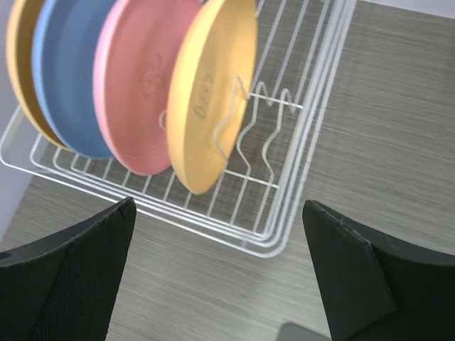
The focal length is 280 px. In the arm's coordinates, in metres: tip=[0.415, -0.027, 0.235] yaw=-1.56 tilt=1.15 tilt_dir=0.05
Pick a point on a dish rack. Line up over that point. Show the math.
Dish rack: at (247, 212)
Going straight down, the gripper lands at: (238, 231)
Offset right in the picture ≈ 0.012 m
Offset up in the picture ≈ 0.024 m
Picture right, in the arm's axes = (cos(yaw), sin(yaw)) = (cos(-1.56), sin(-1.56)) = (0.011, -1.000)
Picture up, in the arm's axes = (-sin(yaw), cos(yaw)) = (1.000, 0.011)
Move = offset right * picture right + offset up * picture up = 0.012 * (0.011, -1.000) + 0.024 * (1.000, 0.011) = (0.024, -0.012) m
New position = tip + move = (0.415, -0.027) + (0.024, -0.012) = (0.439, -0.039) m
Distance to move = sqrt(0.024^2 + (-0.012)^2) = 0.027 m
Lined up to begin with (within 0.02 m)? 0.027 >= 0.02, so no
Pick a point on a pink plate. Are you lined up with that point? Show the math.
Pink plate: at (144, 31)
Going straight down, the gripper lands at: (238, 231)
Offset right in the picture ≈ -0.078 m
Offset up in the picture ≈ 0.174 m
Picture right, in the arm's axes = (cos(yaw), sin(yaw)) = (cos(-1.56), sin(-1.56)) = (0.011, -1.000)
Picture up, in the arm's axes = (-sin(yaw), cos(yaw)) = (1.000, 0.011)
Move = offset right * picture right + offset up * picture up = -0.078 * (0.011, -1.000) + 0.174 * (1.000, 0.011) = (0.173, 0.080) m
New position = tip + move = (0.415, -0.027) + (0.173, 0.080) = (0.588, 0.053) m
Distance to move = sqrt(0.173^2 + 0.080^2) = 0.191 m
Lined up (within 0.02 m)? 0.191 >= 0.02, so no
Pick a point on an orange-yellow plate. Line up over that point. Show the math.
Orange-yellow plate: at (217, 53)
Going straight down, the gripper lands at: (238, 231)
Offset right in the picture ≈ -0.013 m
Offset up in the picture ≈ 0.168 m
Picture right, in the arm's axes = (cos(yaw), sin(yaw)) = (cos(-1.56), sin(-1.56)) = (0.011, -1.000)
Picture up, in the arm's axes = (-sin(yaw), cos(yaw)) = (1.000, 0.011)
Move = offset right * picture right + offset up * picture up = -0.013 * (0.011, -1.000) + 0.168 * (1.000, 0.011) = (0.168, 0.015) m
New position = tip + move = (0.415, -0.027) + (0.168, 0.015) = (0.583, -0.012) m
Distance to move = sqrt(0.168^2 + 0.015^2) = 0.169 m
Lined up to begin with (within 0.02 m)? 0.169 >= 0.02, so no
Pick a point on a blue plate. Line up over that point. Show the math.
Blue plate: at (68, 28)
Going straight down, the gripper lands at: (238, 231)
Offset right in the picture ≈ -0.136 m
Offset up in the picture ≈ 0.162 m
Picture right, in the arm's axes = (cos(yaw), sin(yaw)) = (cos(-1.56), sin(-1.56)) = (0.011, -1.000)
Picture up, in the arm's axes = (-sin(yaw), cos(yaw)) = (1.000, 0.011)
Move = offset right * picture right + offset up * picture up = -0.136 * (0.011, -1.000) + 0.162 * (1.000, 0.011) = (0.161, 0.138) m
New position = tip + move = (0.415, -0.027) + (0.161, 0.138) = (0.576, 0.111) m
Distance to move = sqrt(0.161^2 + 0.138^2) = 0.212 m
Lined up to begin with (within 0.02 m)? 0.212 >= 0.02, so no
